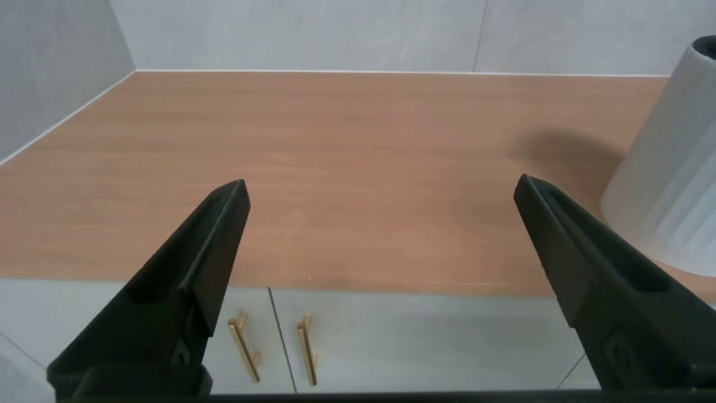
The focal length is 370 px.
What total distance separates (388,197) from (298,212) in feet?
0.391

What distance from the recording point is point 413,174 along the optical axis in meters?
0.519

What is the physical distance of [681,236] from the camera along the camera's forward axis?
14.49 inches

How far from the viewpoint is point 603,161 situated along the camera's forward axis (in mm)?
549

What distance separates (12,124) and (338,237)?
566 millimetres

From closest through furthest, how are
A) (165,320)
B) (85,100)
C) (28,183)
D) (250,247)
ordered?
1. (165,320)
2. (250,247)
3. (28,183)
4. (85,100)

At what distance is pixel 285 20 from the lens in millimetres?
759

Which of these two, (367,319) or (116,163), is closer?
(367,319)

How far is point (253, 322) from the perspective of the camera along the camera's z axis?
0.435 meters

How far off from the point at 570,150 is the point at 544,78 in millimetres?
327

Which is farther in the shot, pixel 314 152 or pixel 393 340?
pixel 314 152

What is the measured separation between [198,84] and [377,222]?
57.0 centimetres

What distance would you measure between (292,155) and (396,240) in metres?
0.230

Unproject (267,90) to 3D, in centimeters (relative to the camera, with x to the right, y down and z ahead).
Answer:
(-18.9, -23.9, 74.9)

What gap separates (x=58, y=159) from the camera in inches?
21.41

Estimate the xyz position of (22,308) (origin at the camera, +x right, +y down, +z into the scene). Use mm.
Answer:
(-398, 123, 417)

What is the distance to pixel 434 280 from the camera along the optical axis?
1.225 feet

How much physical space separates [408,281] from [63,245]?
1.301 ft

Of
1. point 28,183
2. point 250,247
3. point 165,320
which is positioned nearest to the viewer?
point 165,320

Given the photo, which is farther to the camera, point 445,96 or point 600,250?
point 445,96

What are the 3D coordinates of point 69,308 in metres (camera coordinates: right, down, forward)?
(-0.341, 0.122, 0.416)

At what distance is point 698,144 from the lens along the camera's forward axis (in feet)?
1.079

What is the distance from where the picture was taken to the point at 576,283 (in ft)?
0.307
